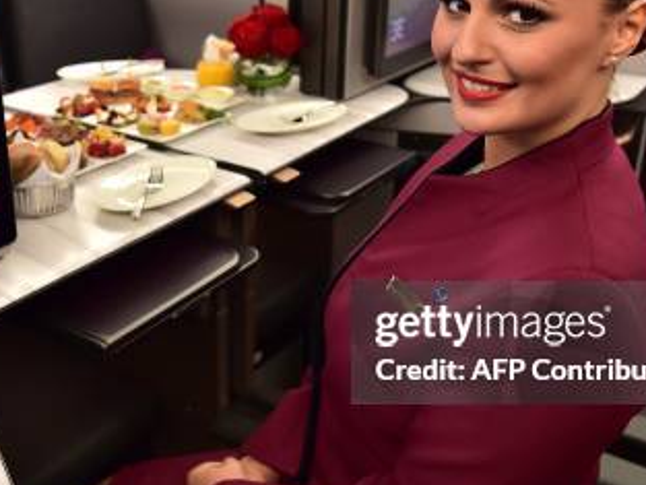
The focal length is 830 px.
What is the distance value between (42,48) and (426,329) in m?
2.34

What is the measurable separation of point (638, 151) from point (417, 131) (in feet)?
2.46

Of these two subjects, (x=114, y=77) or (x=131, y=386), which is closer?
(x=131, y=386)

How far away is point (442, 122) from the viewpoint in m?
2.40

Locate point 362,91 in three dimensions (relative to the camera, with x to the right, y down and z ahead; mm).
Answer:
(108, -426, 2362)

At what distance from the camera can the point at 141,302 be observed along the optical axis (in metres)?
1.44

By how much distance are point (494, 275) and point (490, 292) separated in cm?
2

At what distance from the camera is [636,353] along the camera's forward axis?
0.93 meters

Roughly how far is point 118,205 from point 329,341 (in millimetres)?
592

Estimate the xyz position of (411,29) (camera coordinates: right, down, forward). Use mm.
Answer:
(255, -619, 2437)

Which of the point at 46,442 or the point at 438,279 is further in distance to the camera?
the point at 46,442

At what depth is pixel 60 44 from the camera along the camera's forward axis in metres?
2.93

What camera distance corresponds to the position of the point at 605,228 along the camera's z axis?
0.93 metres

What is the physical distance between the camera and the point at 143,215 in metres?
1.53

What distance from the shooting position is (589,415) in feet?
2.90

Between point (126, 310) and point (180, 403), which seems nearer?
point (126, 310)

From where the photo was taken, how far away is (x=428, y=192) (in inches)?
41.4

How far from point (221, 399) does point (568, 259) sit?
3.93ft

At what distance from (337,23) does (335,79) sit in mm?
150

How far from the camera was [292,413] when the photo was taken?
1255 millimetres

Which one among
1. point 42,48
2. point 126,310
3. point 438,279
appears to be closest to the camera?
point 438,279

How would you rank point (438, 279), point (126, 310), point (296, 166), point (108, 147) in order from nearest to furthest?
point (438, 279)
point (126, 310)
point (108, 147)
point (296, 166)

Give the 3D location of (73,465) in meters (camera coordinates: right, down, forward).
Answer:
(-0.45, 0.40, 1.48)
